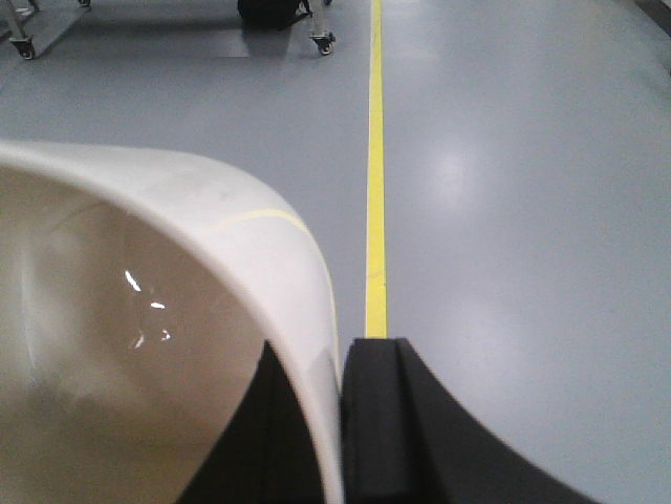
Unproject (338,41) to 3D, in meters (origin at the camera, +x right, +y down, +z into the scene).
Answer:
(0.008, -0.946, 2.561)

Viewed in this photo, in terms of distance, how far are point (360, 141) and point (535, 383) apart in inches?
42.12

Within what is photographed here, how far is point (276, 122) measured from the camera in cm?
203.7

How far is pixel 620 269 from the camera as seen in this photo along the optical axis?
1.45 meters

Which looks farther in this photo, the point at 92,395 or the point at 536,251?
the point at 536,251

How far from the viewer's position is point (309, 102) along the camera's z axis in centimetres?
214.0

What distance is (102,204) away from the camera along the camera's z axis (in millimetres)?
161

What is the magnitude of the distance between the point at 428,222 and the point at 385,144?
440mm

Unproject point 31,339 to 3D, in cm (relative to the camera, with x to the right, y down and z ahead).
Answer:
(-10.2, 3.5, 17.6)

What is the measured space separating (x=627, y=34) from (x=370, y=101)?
1382mm

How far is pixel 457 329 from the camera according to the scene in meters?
1.31

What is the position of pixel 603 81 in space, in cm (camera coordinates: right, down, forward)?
(112.0, -64.3, 220.6)

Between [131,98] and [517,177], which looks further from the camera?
[131,98]

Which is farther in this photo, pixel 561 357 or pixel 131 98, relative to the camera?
pixel 131 98

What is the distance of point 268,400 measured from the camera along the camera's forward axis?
90 mm

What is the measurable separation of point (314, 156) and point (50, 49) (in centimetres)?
160.6

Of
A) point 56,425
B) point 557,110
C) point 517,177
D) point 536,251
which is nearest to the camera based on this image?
point 56,425

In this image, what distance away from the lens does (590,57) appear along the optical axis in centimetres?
237.0

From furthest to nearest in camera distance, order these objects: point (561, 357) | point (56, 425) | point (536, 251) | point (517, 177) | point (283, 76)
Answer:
1. point (283, 76)
2. point (517, 177)
3. point (536, 251)
4. point (561, 357)
5. point (56, 425)

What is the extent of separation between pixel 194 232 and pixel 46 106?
2.42m

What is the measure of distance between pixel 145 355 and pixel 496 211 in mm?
1557

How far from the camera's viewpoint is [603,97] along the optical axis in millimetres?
2112

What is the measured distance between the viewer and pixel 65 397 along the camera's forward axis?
177mm
